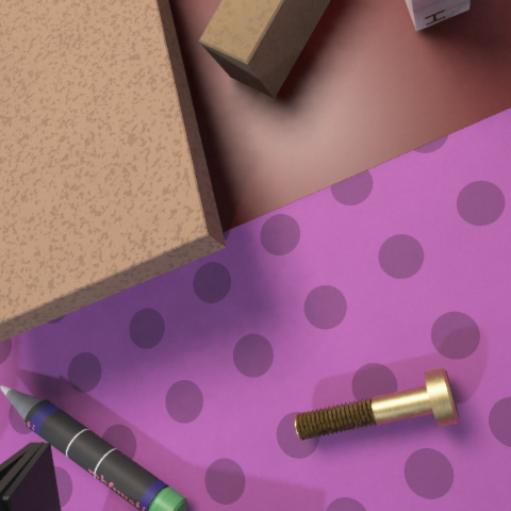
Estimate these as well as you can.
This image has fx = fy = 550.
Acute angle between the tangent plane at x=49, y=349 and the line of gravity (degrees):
90
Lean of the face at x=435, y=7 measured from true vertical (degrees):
0
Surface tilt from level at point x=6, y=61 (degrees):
11
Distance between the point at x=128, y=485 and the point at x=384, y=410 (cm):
10.5
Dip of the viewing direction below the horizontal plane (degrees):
67
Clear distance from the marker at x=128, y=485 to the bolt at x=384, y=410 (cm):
5.4
